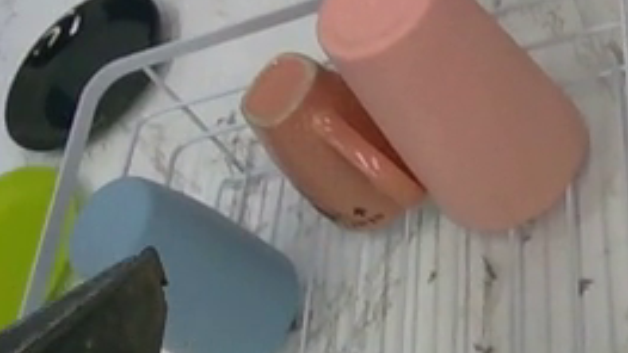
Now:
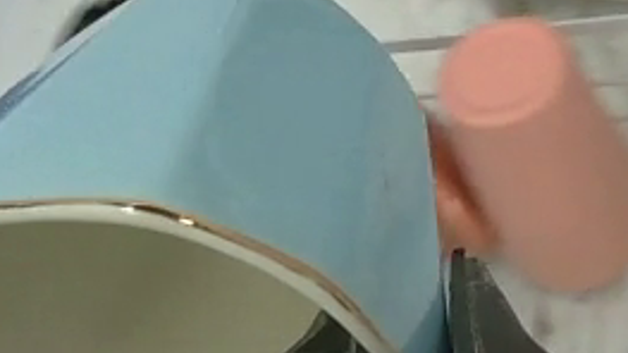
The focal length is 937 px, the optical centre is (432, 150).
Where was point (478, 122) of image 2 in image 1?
[354, 57]
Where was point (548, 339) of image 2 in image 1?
[497, 283]
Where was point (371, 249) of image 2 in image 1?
moved
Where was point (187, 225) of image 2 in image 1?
out of view
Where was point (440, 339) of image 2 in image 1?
on the gripper
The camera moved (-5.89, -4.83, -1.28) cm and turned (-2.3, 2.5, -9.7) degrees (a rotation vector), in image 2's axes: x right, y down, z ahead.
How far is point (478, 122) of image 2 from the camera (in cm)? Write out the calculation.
In image 1: (354, 57)
Lens distortion: small
Corrected for the turn = (354, 57) rotated by (2.3, -2.5, 9.7) degrees = (333, 3)
Disparity in x = 333 − 478 = -145 px
Pixels from centre = 333 − 432 = -99 px
Depth = (focal length × move right − pixels from centre × move ahead) / disparity = (937 × (-5.89) − (-99) × (-1.28)) / (-145) = (-5518.93 − 126.72) / (-145) = -5645.65 / (-145) = 38.9 cm
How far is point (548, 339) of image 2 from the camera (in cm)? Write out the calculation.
In image 1: (497, 283)
Lens distortion: small
Corrected for the turn = (497, 283) rotated by (2.3, -2.5, 9.7) degrees = (436, 250)
Disparity in x = 436 − 548 = -112 px
Pixels from centre = 436 − 432 = 4 px
Depth = (focal length × move right − pixels from centre × move ahead) / disparity = (937 × (-5.89) − 4 × (-1.28)) / (-112) = (-5518.93 − (-5.12)) / (-112) = -5513.81 / (-112) = 49.2 cm
